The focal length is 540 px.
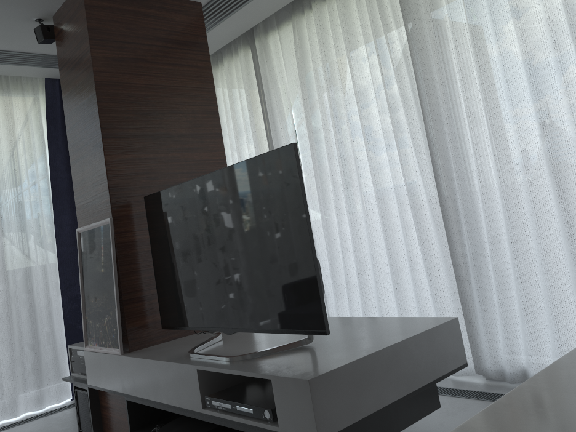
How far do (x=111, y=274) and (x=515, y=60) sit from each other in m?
2.37

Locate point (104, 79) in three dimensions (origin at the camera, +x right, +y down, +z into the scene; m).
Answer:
(-1.02, -0.76, 2.96)

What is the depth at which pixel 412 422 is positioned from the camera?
2.32 meters

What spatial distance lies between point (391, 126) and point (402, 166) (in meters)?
0.29

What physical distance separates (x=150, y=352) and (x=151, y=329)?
0.21 m

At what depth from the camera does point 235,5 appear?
11.8 feet

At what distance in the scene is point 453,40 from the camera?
9.49ft

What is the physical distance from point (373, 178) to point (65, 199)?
2540 millimetres

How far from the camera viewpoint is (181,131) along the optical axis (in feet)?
10.6

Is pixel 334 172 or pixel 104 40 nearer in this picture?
pixel 104 40

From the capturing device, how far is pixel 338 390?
1834 millimetres

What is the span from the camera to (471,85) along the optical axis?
2.88 metres

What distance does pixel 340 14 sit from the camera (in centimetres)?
347

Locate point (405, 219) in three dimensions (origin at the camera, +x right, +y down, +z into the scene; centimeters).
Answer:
(71, 2, 331)

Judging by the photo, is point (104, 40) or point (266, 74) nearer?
point (104, 40)

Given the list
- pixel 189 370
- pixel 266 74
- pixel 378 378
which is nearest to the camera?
pixel 378 378

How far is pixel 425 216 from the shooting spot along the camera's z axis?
10.6 feet

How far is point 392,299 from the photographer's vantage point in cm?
350

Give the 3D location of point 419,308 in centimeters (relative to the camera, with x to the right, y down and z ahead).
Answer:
(78, 55, 330)

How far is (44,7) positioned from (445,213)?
2667 mm

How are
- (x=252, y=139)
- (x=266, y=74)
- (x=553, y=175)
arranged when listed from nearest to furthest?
(x=553, y=175)
(x=266, y=74)
(x=252, y=139)

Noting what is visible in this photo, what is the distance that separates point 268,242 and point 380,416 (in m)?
0.81

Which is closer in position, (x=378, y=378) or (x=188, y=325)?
(x=378, y=378)
